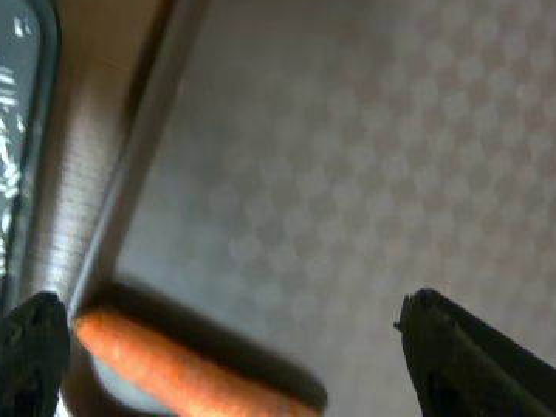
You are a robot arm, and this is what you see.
To reach the carrot @ (202,391), the hand has to go left.
Only counting the approach direction, the carrot @ (202,391) is forward of the fingertip plane by 2.2 inches.
